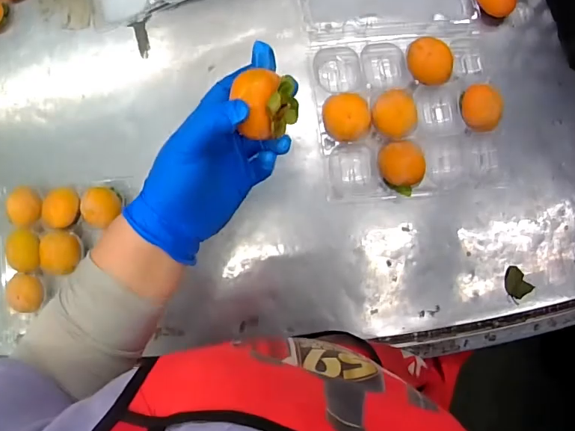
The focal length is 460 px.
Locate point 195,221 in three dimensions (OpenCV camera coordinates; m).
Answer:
(-0.068, 0.004, 0.333)

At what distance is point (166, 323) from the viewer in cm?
52.3

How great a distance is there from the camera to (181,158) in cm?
30.9

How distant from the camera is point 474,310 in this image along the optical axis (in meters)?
0.501

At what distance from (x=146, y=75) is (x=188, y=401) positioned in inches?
15.90

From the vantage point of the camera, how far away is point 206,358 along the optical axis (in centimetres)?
26.1

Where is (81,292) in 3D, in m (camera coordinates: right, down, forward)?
(-0.154, 0.060, 0.320)

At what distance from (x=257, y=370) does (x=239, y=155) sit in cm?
17.7

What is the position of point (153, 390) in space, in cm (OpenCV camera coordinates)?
(-6.7, 9.4, 22.6)

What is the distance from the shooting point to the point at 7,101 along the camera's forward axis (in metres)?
0.503

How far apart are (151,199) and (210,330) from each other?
0.800 feet

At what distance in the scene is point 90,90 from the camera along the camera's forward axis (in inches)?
19.85

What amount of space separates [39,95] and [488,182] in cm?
55.1

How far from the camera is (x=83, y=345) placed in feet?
1.033

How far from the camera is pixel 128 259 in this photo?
1.054 feet

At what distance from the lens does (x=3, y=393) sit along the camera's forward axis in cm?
23.8

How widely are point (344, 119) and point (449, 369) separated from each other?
30.8cm
